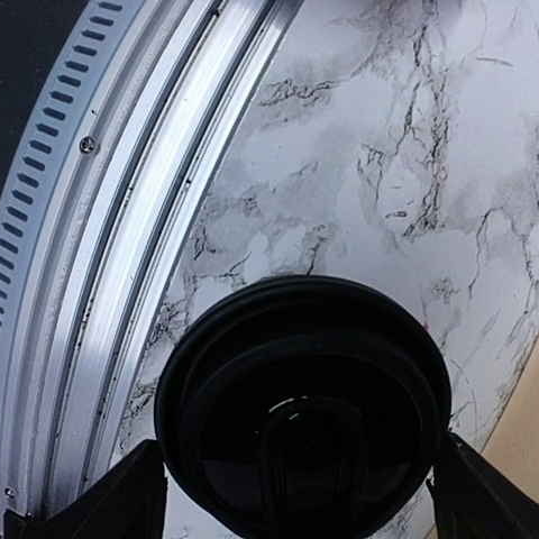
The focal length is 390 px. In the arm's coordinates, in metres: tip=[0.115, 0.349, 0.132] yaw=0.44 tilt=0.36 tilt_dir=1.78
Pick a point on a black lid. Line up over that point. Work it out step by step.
Black lid: pixel (303, 395)
Going straight down, the gripper lands at: (300, 463)
Error right in the picture ≈ 0.000 m
Error up in the picture ≈ 0.021 m
Picture right, in the arm's axes = (cos(yaw), sin(yaw)) = (cos(0.44), sin(0.44)) = (0.905, 0.426)
Picture up, in the arm's axes = (-sin(yaw), cos(yaw)) = (-0.426, 0.905)
Move = error right * picture right + error up * picture up = 0.000 * (0.905, 0.426) + 0.021 * (-0.426, 0.905) = (-0.009, 0.019) m
Goal = tip + move = (0.115, 0.349) + (-0.009, 0.019) = (0.106, 0.368) m
Length of the move = sqrt((-0.009)^2 + 0.019^2) = 0.021 m
Lined up before moving (within 0.02 m)? 0.021 >= 0.02, so no
